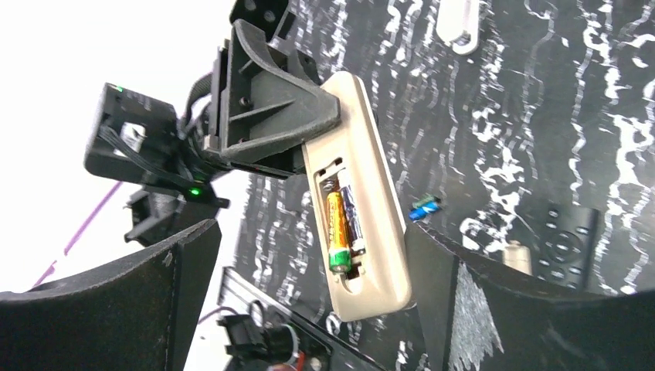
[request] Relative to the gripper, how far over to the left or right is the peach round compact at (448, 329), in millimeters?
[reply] I can't find the peach round compact in this picture.
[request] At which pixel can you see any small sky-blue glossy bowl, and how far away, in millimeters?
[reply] I'd need a view that shows the small sky-blue glossy bowl, and this one doesn't.
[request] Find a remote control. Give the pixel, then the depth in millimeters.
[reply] (380, 224), 155 millimetres
